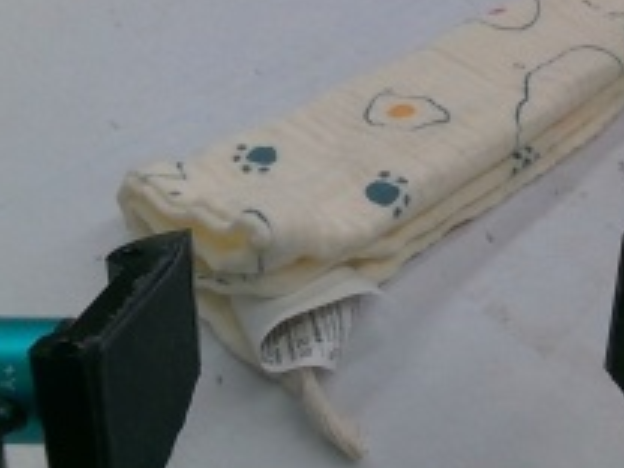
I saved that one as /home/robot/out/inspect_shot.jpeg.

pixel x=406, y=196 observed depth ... 195 millimeters
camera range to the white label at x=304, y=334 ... 176 millimeters
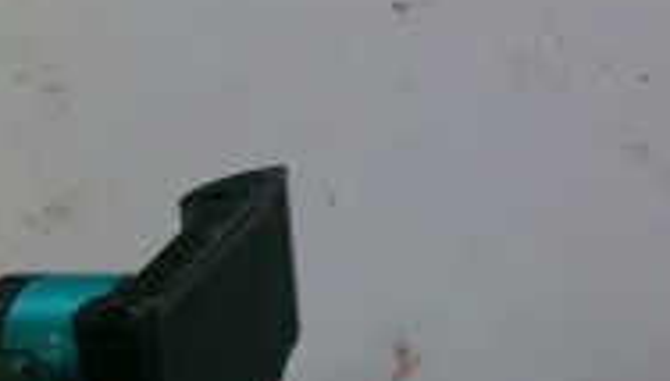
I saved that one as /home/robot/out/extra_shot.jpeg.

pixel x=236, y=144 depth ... 238 millimeters
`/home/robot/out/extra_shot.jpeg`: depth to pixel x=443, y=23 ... 263 millimeters
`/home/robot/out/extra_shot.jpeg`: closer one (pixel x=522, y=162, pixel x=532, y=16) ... Pixel x=522, y=162
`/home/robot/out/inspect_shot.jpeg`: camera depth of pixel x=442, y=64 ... 256 millimeters
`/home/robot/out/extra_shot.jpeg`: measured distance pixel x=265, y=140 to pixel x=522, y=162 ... 76 millimeters
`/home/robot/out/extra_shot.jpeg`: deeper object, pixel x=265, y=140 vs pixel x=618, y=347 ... Pixel x=265, y=140
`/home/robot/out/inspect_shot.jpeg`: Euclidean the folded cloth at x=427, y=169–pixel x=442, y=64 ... 72 millimeters
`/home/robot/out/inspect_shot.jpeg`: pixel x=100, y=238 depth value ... 216 millimeters
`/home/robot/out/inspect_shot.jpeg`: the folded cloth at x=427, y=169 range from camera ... 204 millimeters
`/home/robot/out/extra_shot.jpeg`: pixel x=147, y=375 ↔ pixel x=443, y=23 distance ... 211 millimeters
